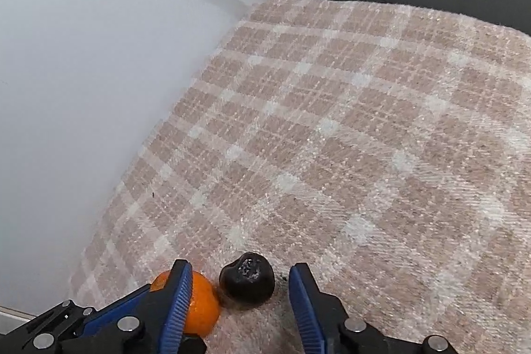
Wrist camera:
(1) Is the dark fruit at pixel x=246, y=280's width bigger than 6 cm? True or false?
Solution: False
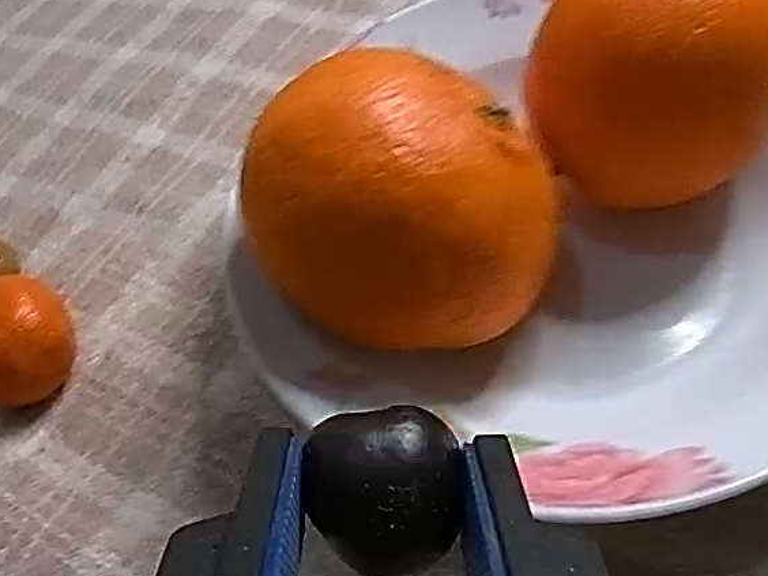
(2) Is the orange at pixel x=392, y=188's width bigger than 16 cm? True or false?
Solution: False
